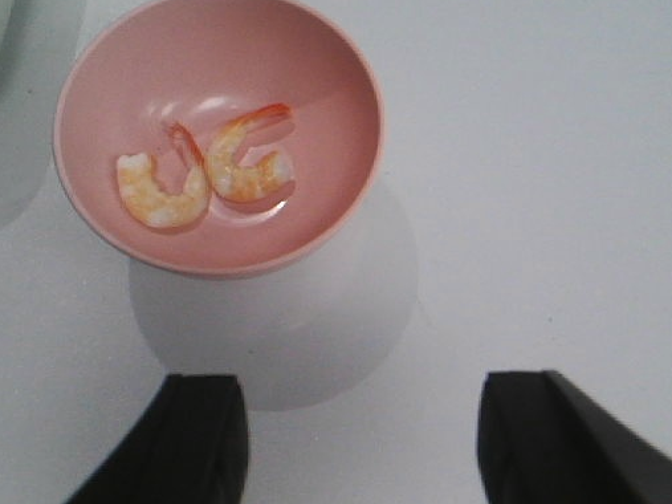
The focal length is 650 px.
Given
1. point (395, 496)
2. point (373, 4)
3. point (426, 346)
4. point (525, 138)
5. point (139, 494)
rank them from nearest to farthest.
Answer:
point (139, 494)
point (395, 496)
point (426, 346)
point (525, 138)
point (373, 4)

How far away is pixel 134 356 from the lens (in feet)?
0.98

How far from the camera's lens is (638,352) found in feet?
1.01

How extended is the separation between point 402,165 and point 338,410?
0.416 ft

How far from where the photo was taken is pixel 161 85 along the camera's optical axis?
0.31 m

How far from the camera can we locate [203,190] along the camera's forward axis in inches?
12.21

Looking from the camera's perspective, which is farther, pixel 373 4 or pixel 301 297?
pixel 373 4

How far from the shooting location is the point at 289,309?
30.8 cm

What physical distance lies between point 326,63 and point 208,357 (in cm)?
14.5

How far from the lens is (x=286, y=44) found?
0.30 metres

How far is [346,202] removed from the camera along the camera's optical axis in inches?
10.79

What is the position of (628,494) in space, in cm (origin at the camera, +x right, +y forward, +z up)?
(3.5, 7.8, -2.9)

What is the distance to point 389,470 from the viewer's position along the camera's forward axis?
28.7 cm

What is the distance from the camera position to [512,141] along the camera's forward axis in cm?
34.1

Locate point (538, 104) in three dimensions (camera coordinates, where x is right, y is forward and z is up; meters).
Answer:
(0.109, 0.349, 0.079)

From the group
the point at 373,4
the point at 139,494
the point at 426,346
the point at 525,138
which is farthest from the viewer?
the point at 373,4

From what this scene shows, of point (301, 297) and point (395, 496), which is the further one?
point (301, 297)

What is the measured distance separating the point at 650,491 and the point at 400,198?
0.845 ft

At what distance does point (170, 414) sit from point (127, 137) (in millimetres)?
228

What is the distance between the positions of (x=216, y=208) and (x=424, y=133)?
0.12 meters

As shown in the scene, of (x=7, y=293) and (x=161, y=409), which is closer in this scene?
(x=161, y=409)

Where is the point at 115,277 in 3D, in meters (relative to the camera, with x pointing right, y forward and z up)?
(-0.103, 0.310, -0.012)

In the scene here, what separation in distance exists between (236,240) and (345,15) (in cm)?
14.7
